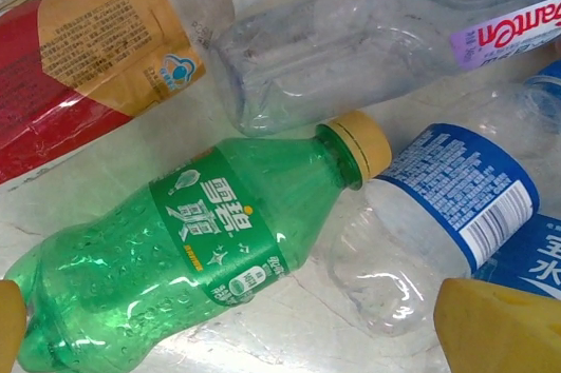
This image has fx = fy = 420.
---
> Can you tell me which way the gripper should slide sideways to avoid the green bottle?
right
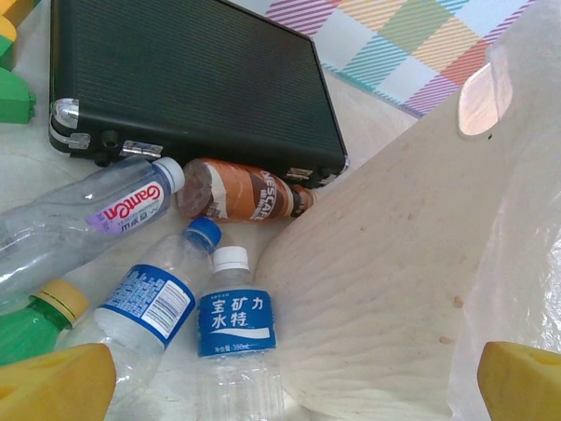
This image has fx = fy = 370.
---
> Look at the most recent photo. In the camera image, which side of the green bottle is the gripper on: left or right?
right
